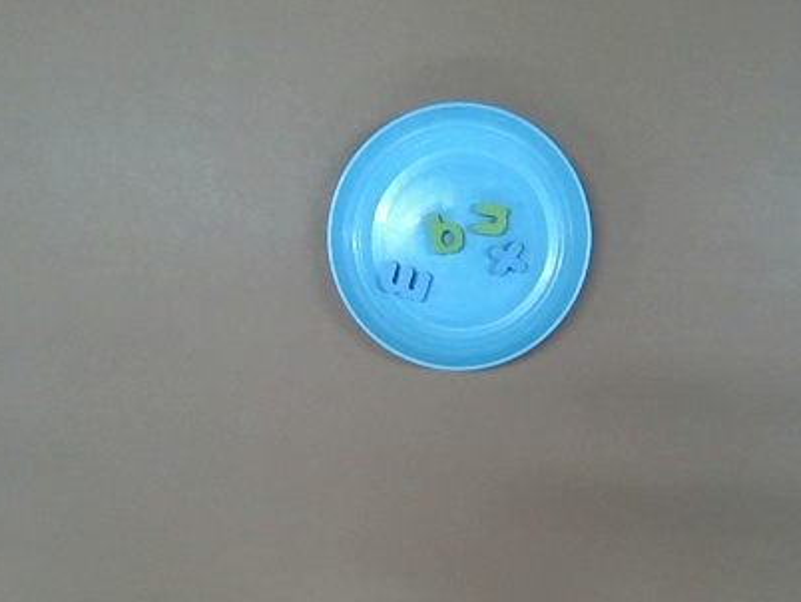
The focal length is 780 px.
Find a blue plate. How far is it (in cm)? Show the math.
Position in the image: (459, 216)
Edge pixels: (366, 330), (553, 142)
Size in the image = √((553 − 366)² + (330 − 142)²) = 265 px
Physical size ≈ 19.9 cm
Distance from the camera = focal length × physical size / size in the image = 780 × 19.9 / 265 = 58.6 cm
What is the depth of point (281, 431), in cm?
63.3
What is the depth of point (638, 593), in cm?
64.7
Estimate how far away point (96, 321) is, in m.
0.622
